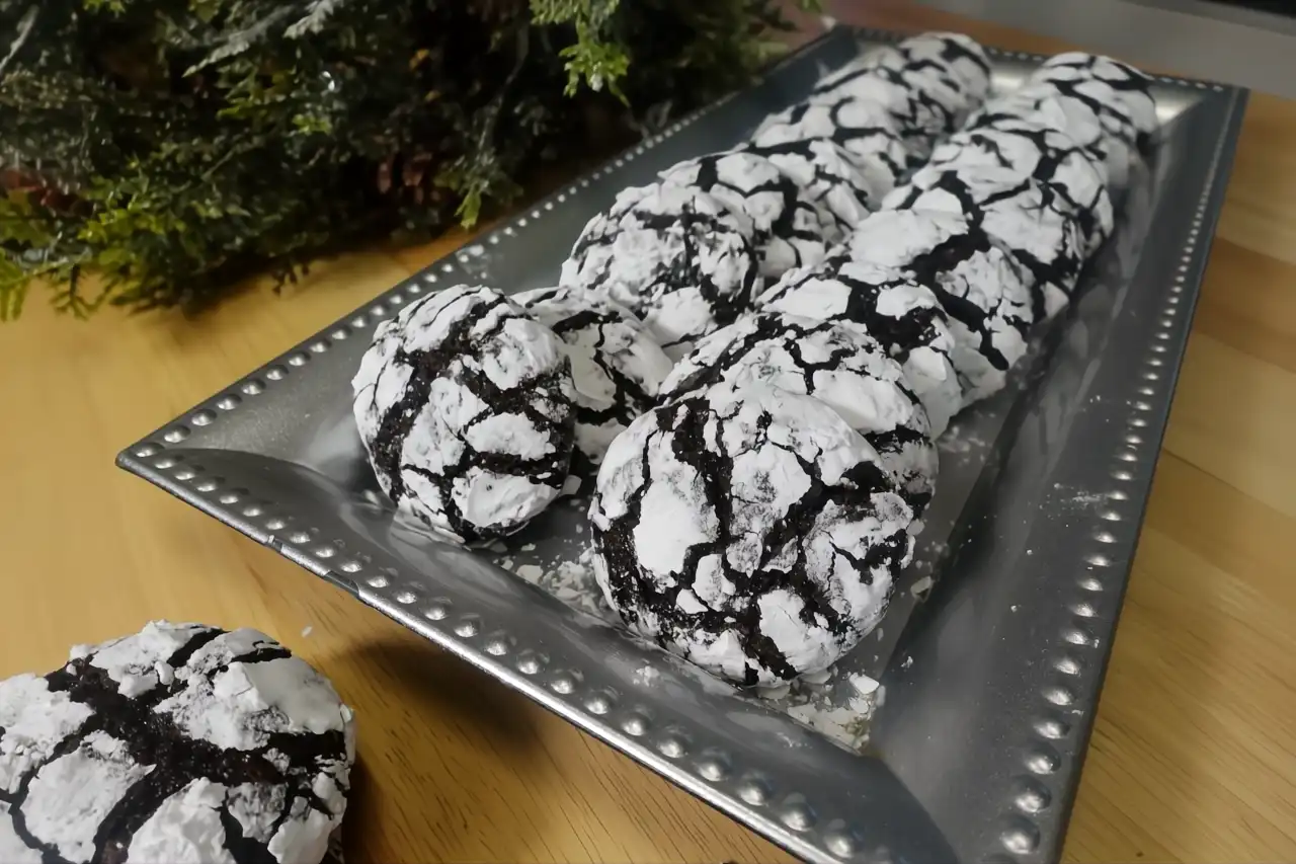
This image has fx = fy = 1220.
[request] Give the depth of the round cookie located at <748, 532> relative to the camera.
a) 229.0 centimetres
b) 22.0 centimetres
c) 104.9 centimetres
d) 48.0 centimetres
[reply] b)
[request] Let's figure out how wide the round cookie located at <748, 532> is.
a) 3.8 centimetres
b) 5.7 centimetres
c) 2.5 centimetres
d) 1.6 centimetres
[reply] b)
